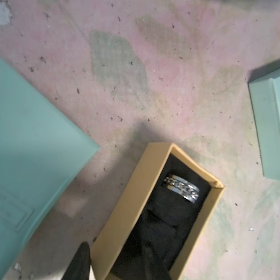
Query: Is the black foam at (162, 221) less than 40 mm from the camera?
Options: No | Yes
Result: No
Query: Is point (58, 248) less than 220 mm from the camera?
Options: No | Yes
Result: Yes
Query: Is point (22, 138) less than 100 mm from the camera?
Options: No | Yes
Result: Yes
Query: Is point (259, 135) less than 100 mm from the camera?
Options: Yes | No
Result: No
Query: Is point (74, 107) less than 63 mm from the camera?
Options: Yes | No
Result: No
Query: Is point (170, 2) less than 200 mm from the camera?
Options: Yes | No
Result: Yes
